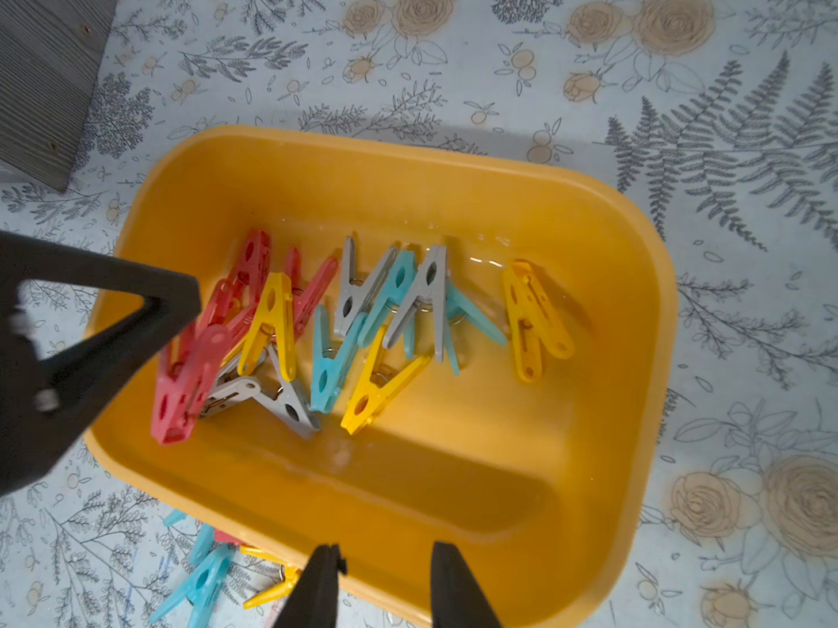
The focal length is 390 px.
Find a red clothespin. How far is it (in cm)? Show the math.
Position in the image: (249, 271)
Endpoints: (238, 300), (264, 232)
Apparent size = √((264 − 238)² + (300 − 232)²) = 73 px
Real size ≈ 4.3 cm
Depth = focal length × real size / apparent size = 390 × 4.3 / 73 = 23.0 cm
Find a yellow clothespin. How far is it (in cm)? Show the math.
Position in the image: (533, 320)
Endpoints: (510, 323), (558, 316)
Apparent size = √((558 − 510)² + (323 − 316)²) = 49 px
Real size ≈ 2.3 cm
Depth = focal length × real size / apparent size = 390 × 2.3 / 49 = 18.3 cm
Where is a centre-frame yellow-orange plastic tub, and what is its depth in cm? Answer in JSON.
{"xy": [498, 466], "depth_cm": 19.7}
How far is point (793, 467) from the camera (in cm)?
17.0
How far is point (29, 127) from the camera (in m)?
0.282
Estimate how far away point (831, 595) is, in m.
0.160
